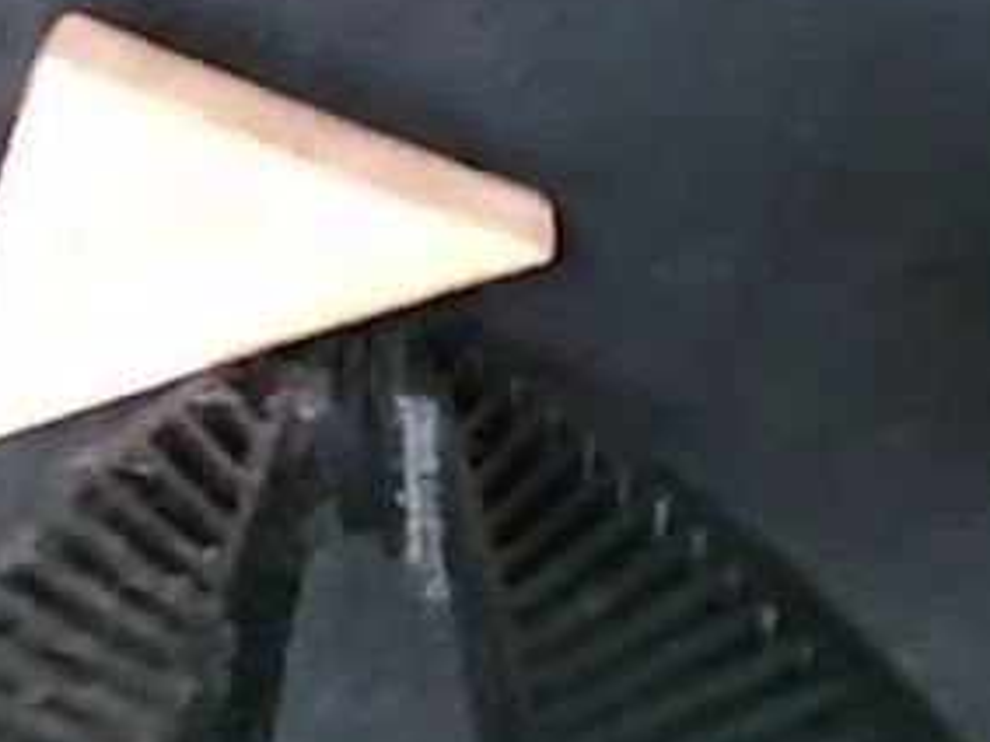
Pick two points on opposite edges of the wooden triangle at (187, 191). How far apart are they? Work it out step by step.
Physical size ≈ 2.4 cm
Edges: (137, 36), (240, 356)
Size in pixels = sqrt((240 - 137)^2 + (356 - 36)^2) = 336 px
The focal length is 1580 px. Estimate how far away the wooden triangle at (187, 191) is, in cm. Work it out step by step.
Depth = focal length * physical size / size in pixels = 1580 * 2.4 / 336 = 11.3 cm
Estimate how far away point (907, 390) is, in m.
0.116
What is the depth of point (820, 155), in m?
0.107
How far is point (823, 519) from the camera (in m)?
0.122
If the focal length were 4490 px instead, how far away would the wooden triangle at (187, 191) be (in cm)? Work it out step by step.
Depth = focal length * physical size / size in pixels = 4490 * 2.4 / 336 = 32.1 cm
